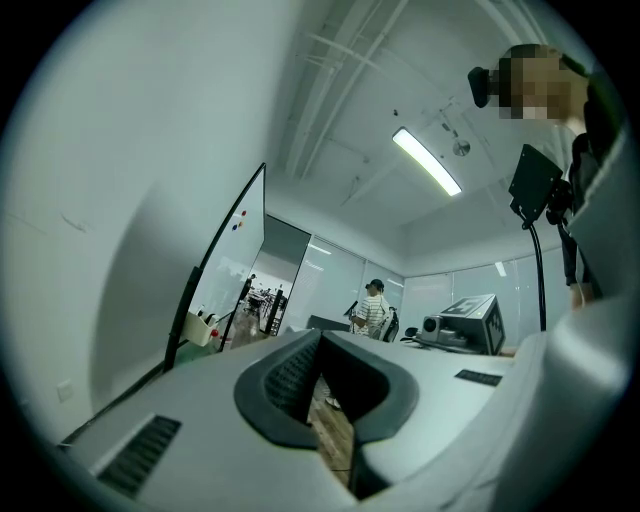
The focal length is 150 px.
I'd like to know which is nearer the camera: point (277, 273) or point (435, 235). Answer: point (277, 273)
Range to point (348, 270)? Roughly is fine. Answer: About 9 ft from the camera.
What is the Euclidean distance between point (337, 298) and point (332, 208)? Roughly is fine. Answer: ~6 ft
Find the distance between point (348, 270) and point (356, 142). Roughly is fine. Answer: ~7 ft
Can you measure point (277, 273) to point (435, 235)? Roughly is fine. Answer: Roughly 11 ft.
